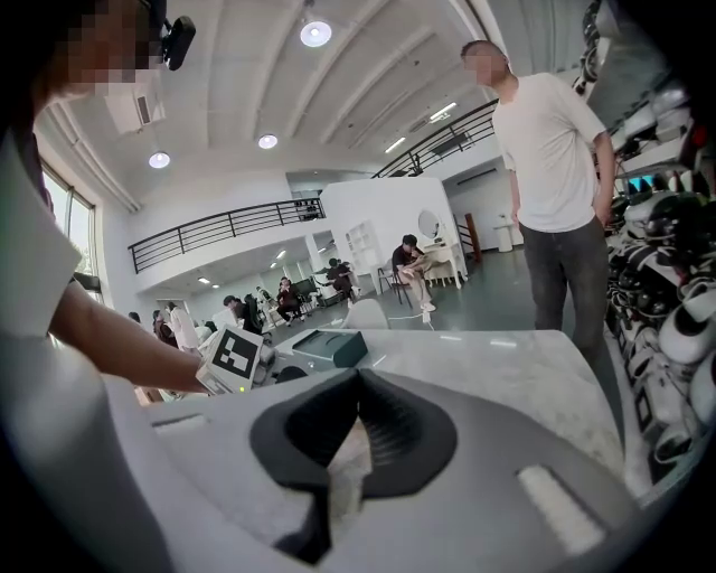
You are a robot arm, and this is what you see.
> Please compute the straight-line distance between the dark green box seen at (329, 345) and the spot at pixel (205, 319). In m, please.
7.81
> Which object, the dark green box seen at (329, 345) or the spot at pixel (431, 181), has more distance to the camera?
spot at pixel (431, 181)
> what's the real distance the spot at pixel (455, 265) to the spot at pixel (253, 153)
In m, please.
6.99
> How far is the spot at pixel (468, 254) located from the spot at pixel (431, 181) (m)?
2.69
